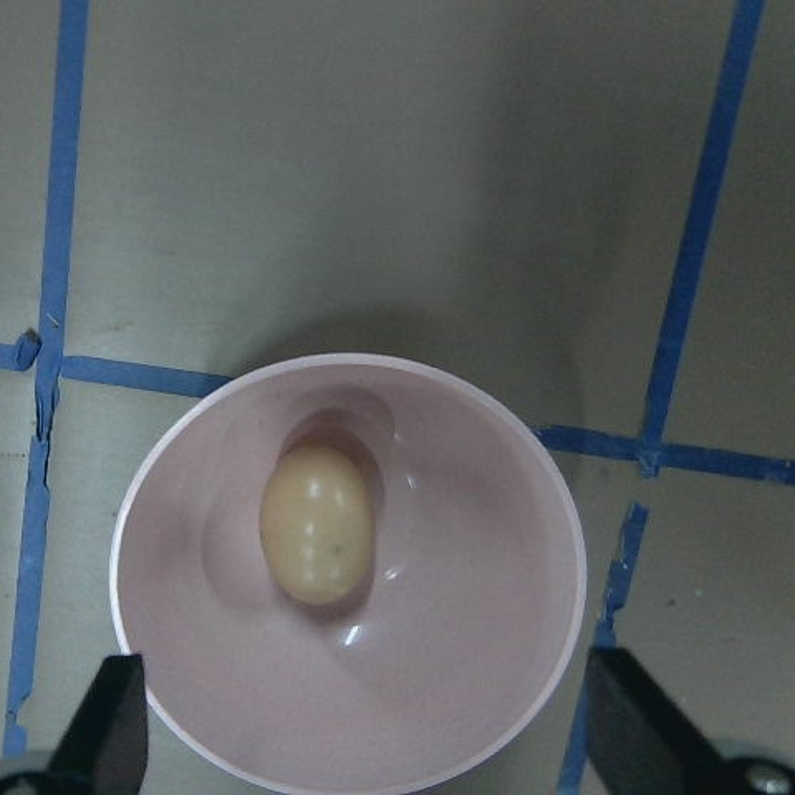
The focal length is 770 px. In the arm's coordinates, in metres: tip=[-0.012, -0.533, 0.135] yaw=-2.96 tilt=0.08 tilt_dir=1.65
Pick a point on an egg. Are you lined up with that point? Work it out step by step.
Egg: pixel (317, 512)
Where the gripper would land: (338, 507)
Offset right in the picture: about -0.007 m
Offset up in the picture: about -0.002 m
Picture right, in the arm's axes = (cos(yaw), sin(yaw)) = (cos(-2.96), sin(-2.96)) = (-0.984, -0.181)
Picture up, in the arm's axes = (-sin(yaw), cos(yaw)) = (0.181, -0.984)
Move = offset right * picture right + offset up * picture up = -0.007 * (-0.984, -0.181) + (-0.002) * (0.181, -0.984) = (0.007, 0.003) m
Target = tip + move = (-0.012, -0.533) + (0.007, 0.003) = (-0.005, -0.530) m
Length of the move = sqrt(0.007^2 + 0.003^2) = 0.008 m
Lined up (within 0.02 m)? 0.008 < 0.02, so yes
